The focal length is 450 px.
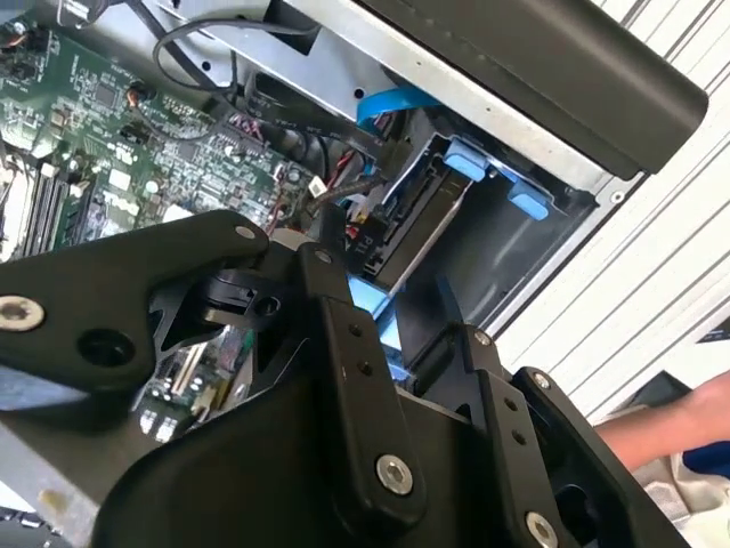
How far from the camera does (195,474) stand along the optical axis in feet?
0.194

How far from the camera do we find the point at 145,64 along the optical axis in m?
0.294

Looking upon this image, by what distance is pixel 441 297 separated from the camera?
136mm

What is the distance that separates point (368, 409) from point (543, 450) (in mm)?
55

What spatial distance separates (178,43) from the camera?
0.942 feet

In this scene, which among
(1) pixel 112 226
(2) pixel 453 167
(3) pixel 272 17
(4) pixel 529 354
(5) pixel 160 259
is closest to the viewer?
(5) pixel 160 259

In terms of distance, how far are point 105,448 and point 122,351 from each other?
1.4cm

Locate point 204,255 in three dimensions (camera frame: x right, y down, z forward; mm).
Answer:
(-33, -4, 93)

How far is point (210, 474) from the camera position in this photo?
6.0 cm

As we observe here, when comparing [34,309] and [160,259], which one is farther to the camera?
[160,259]

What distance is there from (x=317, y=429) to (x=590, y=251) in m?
0.354

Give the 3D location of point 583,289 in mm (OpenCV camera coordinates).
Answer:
(190, 15, 388)

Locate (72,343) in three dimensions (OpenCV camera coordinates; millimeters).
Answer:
(-41, 10, 63)

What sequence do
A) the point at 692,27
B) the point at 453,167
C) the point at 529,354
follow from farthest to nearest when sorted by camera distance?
the point at 529,354
the point at 692,27
the point at 453,167

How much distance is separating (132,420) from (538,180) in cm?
16.6

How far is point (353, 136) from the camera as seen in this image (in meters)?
0.157

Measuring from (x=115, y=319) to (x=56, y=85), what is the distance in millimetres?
305

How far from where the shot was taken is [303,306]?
10.1 centimetres

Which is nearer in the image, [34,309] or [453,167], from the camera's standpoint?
[34,309]

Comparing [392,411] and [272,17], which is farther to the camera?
[272,17]

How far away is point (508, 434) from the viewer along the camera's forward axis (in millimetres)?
86

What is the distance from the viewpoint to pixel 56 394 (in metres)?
0.059
